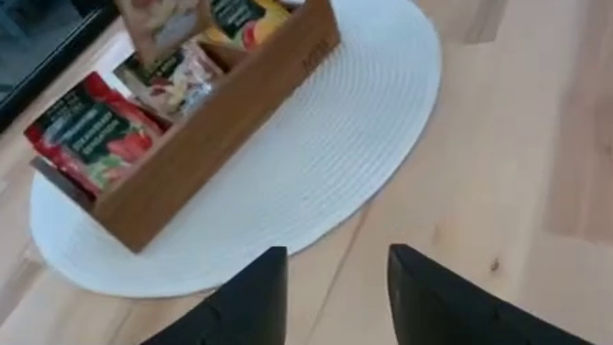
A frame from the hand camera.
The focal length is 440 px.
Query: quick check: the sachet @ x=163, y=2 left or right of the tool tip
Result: left
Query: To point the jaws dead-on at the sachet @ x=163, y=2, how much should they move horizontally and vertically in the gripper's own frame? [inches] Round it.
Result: left 4 in, then up 3 in
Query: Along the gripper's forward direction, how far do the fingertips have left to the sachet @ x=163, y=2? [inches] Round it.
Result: 8 in
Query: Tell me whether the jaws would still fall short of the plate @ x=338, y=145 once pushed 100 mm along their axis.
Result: yes
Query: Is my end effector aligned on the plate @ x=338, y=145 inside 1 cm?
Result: no
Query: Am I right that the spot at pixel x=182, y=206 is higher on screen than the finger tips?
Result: yes
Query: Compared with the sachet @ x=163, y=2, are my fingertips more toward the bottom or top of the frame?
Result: bottom
